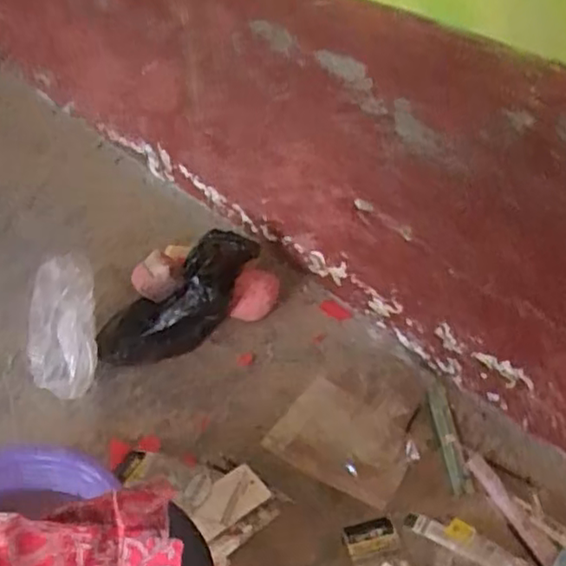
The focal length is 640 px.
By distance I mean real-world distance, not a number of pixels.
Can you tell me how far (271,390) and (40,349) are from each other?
35.5 cm

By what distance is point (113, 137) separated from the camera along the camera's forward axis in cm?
139.4

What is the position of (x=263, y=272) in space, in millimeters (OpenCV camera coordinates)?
(-32, -17, 1065)

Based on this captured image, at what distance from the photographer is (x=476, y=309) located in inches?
35.59

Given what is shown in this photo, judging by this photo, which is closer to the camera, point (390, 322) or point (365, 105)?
point (365, 105)

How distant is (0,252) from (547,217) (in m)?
0.906

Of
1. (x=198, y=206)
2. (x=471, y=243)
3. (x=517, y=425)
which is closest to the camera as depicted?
(x=471, y=243)

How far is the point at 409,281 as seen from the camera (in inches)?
38.73

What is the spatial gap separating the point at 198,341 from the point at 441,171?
444 mm

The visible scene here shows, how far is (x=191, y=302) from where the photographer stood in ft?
3.163

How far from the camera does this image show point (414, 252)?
938mm

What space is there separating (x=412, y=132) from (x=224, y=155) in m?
0.424

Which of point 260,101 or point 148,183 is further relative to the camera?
point 148,183

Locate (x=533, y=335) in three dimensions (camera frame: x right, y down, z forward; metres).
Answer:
(0.326, 0.068, 0.852)

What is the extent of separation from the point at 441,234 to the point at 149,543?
2.218ft

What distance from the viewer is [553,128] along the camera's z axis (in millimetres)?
706

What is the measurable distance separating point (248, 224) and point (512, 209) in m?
0.572

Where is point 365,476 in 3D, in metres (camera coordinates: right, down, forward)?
(0.112, 0.264, 0.880)

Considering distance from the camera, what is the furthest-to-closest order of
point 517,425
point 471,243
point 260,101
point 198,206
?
point 198,206 → point 260,101 → point 517,425 → point 471,243

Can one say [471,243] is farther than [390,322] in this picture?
No

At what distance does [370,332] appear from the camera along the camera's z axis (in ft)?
3.545

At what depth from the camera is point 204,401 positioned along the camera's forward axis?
951 millimetres

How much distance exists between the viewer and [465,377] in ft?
3.209
